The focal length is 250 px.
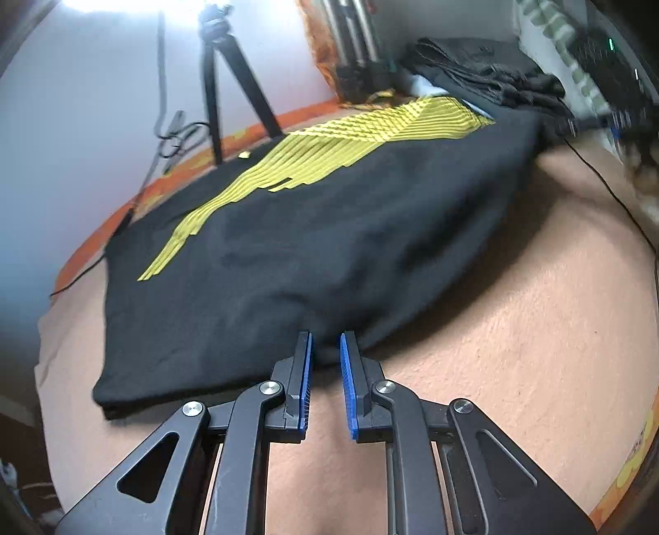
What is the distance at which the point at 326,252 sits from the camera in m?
0.144

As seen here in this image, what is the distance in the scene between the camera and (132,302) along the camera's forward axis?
0.177m

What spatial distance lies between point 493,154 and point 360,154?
11.6cm

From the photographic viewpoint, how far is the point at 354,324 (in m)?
0.123

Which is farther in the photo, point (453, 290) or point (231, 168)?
point (231, 168)

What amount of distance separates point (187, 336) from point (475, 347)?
17.7cm

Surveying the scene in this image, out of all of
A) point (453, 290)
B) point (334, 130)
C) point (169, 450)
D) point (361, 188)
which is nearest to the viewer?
point (169, 450)

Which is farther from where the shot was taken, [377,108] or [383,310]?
[377,108]

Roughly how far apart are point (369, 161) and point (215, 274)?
15.1 centimetres

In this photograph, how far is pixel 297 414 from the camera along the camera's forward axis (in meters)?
0.067

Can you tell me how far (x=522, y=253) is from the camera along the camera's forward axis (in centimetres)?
14.7

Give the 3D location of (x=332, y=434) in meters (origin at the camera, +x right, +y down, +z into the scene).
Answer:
(0.005, 0.084, 0.110)

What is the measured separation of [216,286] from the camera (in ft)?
0.521

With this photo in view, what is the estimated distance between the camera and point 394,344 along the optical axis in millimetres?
132

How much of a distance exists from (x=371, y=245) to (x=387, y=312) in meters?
0.037

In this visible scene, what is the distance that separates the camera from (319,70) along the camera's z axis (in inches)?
10.67

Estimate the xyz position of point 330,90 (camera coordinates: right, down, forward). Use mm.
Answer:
(12, -274, 304)

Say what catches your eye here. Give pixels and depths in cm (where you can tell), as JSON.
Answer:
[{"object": "tripod", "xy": [248, 77], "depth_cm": 17.6}, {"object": "black cable", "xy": [610, 194]}, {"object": "peach bed cover", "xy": [534, 350]}]
